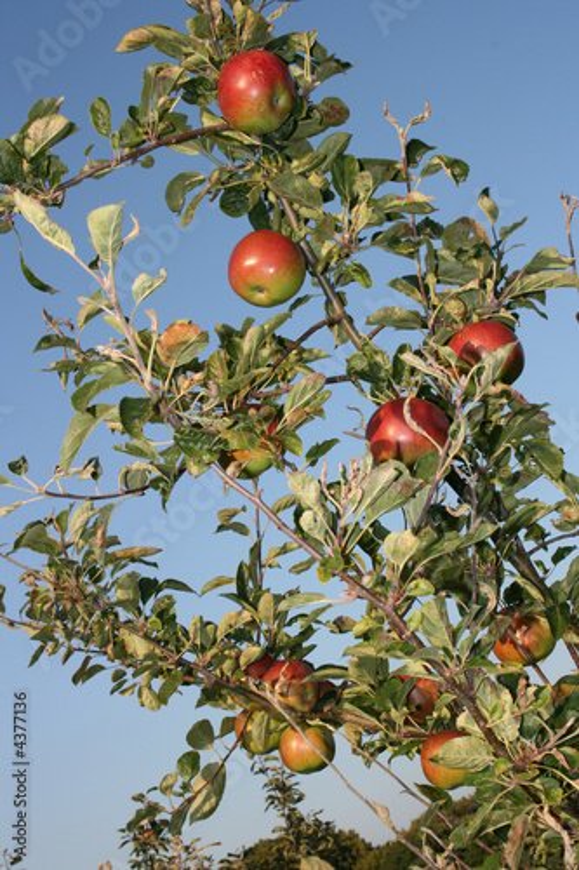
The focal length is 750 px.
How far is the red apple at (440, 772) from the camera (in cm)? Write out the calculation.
Edge pixels: (444, 730), (444, 790)
Real size ≈ 19.0 cm
Size in pixels = 790 - 730 = 60 px
Depth = focal length * real size / size in pixels = 750 * 19.0 / 60 = 237.5 cm
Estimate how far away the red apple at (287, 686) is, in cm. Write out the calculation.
Edge pixels: (263, 684), (317, 684)
Real size ≈ 17.0 cm
Size in pixels = 317 - 263 = 54 px
Depth = focal length * real size / size in pixels = 750 * 17.0 / 54 = 236.1 cm
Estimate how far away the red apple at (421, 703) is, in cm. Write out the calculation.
Edge pixels: (430, 678), (414, 722)
Real size ≈ 15.7 cm
Size in pixels = sqrt((430 - 414)^2 + (722 - 678)^2) = 47 px
Depth = focal length * real size / size in pixels = 750 * 15.7 / 47 = 250.5 cm
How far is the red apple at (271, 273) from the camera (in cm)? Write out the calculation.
Edge pixels: (227, 269), (306, 269)
Real size ≈ 25.3 cm
Size in pixels = 306 - 227 = 79 px
Depth = focal length * real size / size in pixels = 750 * 25.3 / 79 = 240.2 cm
